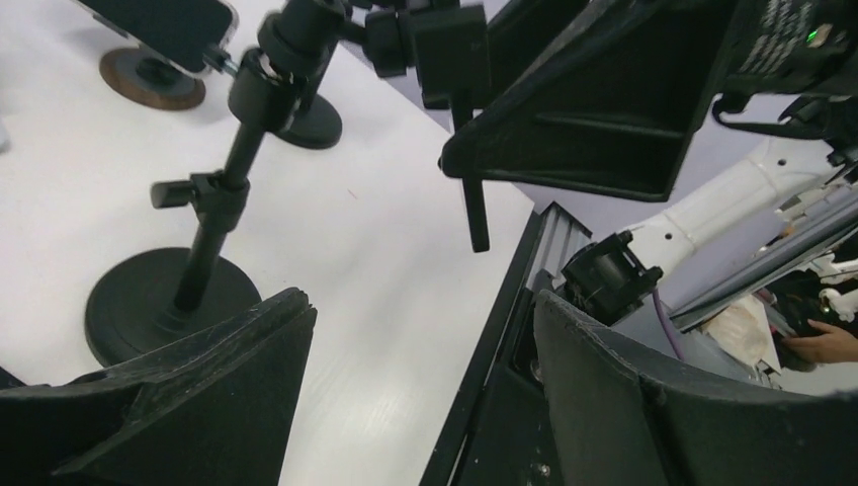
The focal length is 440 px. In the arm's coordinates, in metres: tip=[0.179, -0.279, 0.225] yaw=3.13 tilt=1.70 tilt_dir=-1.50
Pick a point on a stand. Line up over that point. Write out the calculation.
Stand: pixel (138, 75)
Spot straight below the gripper: below the image
Offset right in the image ~ -0.231 m
Offset up in the image ~ 0.332 m
Image right, in the arm's axes = (cos(yaw), sin(yaw)) = (cos(3.13), sin(3.13)) = (-1.000, 0.012)
Image up, in the arm's axes = (-sin(yaw), cos(yaw)) = (-0.012, -1.000)
Move = offset right * image right + offset up * image up = -0.231 * (-1.000, 0.012) + 0.332 * (-0.012, -1.000) = (0.227, -0.335) m
Goal = tip + move = (0.179, -0.279) + (0.227, -0.335) = (0.406, -0.614) m
Length of the move = sqrt(0.227**2 + (-0.335)**2) = 0.405 m
Lined up before the move (within 0.02 m)? 0.405 >= 0.02, so no
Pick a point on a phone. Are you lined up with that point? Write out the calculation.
Phone: pixel (177, 27)
Spot straight below the gripper: below the image
Offset right in the image ~ -0.200 m
Offset up in the image ~ 0.322 m
Image right, in the arm's axes = (cos(yaw), sin(yaw)) = (cos(3.13), sin(3.13)) = (-1.000, 0.012)
Image up, in the arm's axes = (-sin(yaw), cos(yaw)) = (-0.012, -1.000)
Move = offset right * image right + offset up * image up = -0.200 * (-1.000, 0.012) + 0.322 * (-0.012, -1.000) = (0.196, -0.324) m
Goal = tip + move = (0.179, -0.279) + (0.196, -0.324) = (0.375, -0.603) m
Length of the move = sqrt(0.196**2 + (-0.324)**2) = 0.379 m
Lined up (within 0.02 m)? 0.379 >= 0.02, so no
